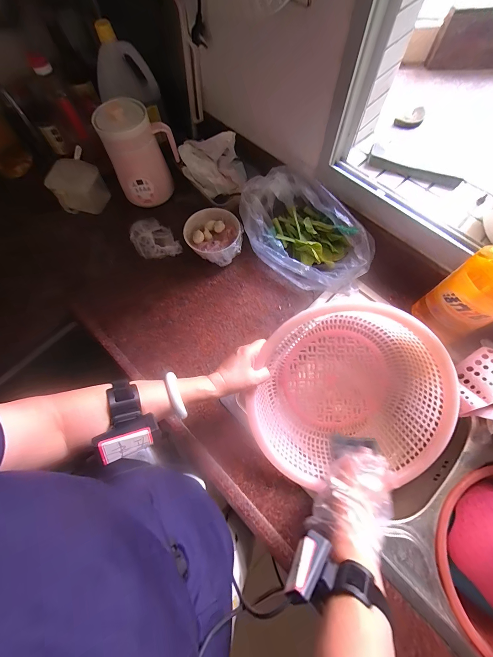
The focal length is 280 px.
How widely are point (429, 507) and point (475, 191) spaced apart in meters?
0.644

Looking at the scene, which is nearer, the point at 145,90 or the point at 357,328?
the point at 357,328

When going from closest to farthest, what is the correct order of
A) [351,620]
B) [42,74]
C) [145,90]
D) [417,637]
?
1. [351,620]
2. [417,637]
3. [42,74]
4. [145,90]

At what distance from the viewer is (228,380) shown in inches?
16.04

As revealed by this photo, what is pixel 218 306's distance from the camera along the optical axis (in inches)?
23.78

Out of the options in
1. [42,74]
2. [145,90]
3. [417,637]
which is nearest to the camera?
[417,637]

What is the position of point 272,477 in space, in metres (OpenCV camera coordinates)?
(0.045, 0.258, 0.485)

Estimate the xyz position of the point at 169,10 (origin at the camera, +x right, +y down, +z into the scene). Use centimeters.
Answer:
(-19.5, -80.8, 70.2)

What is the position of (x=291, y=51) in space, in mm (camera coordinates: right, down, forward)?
(100, -615, 613)

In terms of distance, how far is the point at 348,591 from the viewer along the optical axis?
0.983ft

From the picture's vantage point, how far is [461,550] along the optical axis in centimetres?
46.8

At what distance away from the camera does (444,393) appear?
431 mm

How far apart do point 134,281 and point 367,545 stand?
62.1 cm

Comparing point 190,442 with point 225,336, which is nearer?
point 190,442

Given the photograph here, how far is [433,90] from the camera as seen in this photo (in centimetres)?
71.3

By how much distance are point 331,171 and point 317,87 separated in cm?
32.1

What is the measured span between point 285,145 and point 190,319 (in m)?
0.655

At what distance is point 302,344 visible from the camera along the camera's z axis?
540 millimetres

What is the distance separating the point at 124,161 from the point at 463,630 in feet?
3.352

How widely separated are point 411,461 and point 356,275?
1.163ft

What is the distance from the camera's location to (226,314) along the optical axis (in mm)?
599

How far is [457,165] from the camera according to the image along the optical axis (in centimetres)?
69.6

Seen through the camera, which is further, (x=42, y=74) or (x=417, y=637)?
(x=42, y=74)
